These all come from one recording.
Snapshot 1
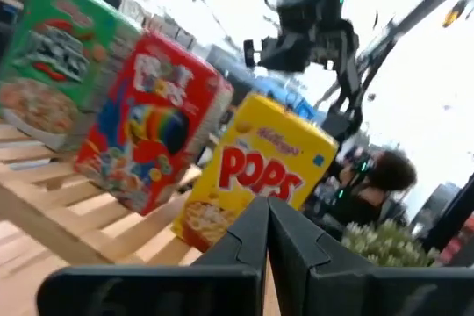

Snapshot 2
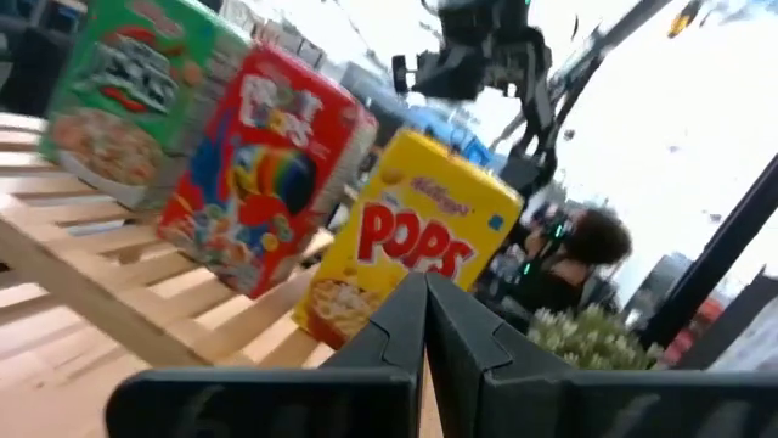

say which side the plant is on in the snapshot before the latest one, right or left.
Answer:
Right
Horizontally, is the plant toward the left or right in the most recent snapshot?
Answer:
Right
